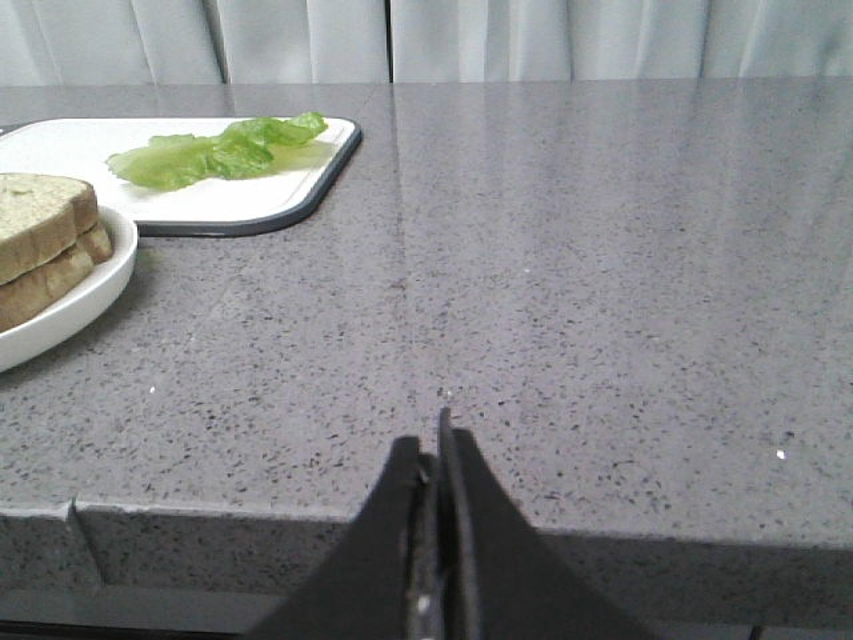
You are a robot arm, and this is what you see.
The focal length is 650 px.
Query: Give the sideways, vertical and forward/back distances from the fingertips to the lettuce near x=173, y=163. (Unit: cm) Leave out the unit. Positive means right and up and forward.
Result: (-17.1, 0.5, 34.4)
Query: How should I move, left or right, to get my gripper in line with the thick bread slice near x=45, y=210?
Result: left
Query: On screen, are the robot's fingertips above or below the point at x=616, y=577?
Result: above
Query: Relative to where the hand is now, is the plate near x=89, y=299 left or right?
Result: left
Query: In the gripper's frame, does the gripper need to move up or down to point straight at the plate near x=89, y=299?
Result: down
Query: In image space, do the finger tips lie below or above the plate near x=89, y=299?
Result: below
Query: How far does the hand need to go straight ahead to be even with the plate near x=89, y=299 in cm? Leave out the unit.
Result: 16.5
